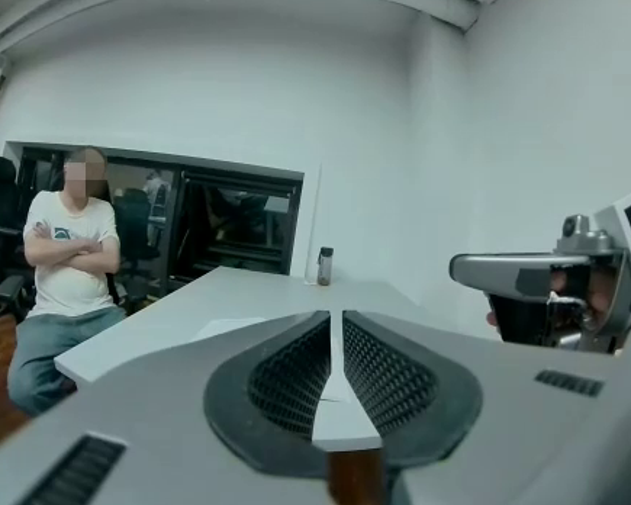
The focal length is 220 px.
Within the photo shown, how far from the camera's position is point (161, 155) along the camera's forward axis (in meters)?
1.203

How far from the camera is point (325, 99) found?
115.0cm

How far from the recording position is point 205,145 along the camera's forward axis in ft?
3.759

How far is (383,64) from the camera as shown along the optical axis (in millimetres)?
1128

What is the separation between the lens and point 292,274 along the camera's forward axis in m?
1.272

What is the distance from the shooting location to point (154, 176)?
144.1 cm

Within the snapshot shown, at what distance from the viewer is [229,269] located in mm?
1213

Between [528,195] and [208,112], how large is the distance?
5.607 ft

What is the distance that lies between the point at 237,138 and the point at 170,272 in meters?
1.103

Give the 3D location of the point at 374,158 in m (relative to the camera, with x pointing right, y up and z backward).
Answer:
(0.362, 0.566, -1.219)

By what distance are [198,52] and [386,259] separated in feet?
6.250

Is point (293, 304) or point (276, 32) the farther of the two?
point (276, 32)

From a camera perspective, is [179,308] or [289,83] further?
[289,83]

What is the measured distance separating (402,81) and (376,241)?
44.60 inches

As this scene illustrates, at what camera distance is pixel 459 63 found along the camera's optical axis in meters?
0.790

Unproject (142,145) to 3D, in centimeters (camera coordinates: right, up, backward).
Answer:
(-113.0, 62.6, -111.1)

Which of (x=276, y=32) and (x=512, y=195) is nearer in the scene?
(x=512, y=195)

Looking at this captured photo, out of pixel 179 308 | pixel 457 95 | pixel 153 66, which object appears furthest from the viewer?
pixel 153 66

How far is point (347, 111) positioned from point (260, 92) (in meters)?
0.568

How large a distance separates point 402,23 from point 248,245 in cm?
208.5

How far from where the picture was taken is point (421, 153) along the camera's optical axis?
0.999 metres

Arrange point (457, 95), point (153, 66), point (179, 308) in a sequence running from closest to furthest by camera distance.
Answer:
point (179, 308) < point (457, 95) < point (153, 66)

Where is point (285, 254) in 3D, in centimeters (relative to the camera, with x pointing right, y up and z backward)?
(-21.1, -1.7, -153.1)
